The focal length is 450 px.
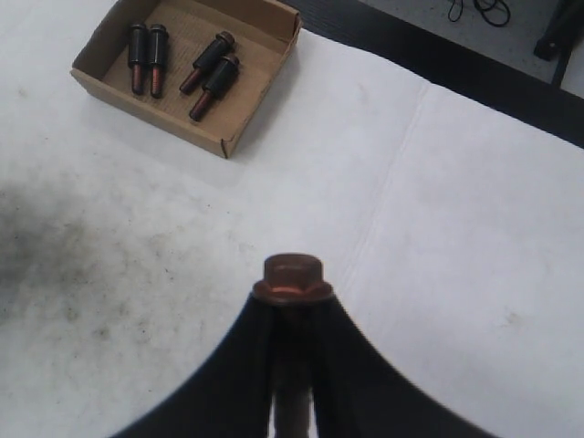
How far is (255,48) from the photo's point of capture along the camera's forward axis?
0.453m

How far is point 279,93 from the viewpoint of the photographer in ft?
1.448

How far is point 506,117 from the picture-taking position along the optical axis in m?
0.444

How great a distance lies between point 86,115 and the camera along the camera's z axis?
424mm

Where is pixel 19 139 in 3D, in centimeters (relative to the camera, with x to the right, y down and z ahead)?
(-25.0, -5.4, 41.3)

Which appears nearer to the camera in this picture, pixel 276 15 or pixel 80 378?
pixel 80 378

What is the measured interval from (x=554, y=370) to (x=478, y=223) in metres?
0.134

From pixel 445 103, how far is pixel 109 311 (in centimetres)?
36.2

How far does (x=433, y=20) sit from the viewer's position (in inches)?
52.37

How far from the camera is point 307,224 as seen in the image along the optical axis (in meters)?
0.401

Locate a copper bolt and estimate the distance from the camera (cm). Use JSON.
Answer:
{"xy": [292, 276], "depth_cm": 11.4}

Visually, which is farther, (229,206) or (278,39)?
(278,39)

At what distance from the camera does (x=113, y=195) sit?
0.401 m

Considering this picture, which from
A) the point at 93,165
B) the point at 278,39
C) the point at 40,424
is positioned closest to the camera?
the point at 40,424

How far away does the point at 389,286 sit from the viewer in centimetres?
38.7

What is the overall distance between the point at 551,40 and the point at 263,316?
144.8 cm

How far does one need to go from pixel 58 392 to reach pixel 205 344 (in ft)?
0.380

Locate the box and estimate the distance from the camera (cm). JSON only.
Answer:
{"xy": [150, 109], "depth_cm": 38.7}

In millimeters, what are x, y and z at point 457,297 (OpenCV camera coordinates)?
(141, 85, 387)
